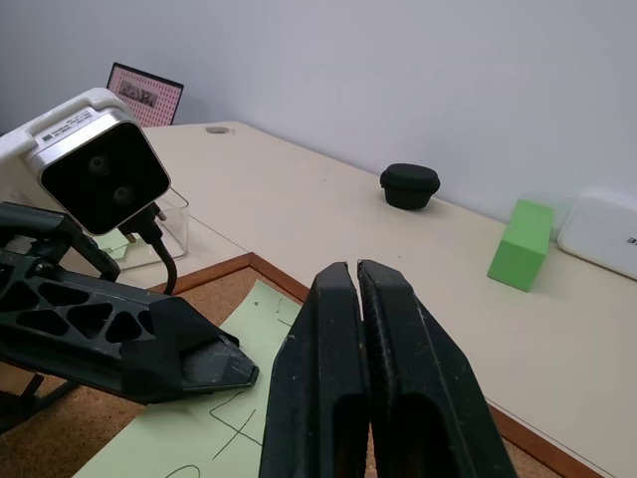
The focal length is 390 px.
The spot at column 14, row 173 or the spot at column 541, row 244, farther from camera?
Farther: the spot at column 541, row 244
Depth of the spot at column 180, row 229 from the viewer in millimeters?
About 365mm from the camera.
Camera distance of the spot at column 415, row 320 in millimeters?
Close to 69mm.
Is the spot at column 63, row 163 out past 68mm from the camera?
Yep
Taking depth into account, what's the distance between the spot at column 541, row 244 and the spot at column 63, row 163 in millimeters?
About 424mm apart.
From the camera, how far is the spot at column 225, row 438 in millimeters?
Depth: 115mm.
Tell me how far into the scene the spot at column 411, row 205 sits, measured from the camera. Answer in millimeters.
Looks like 556mm.
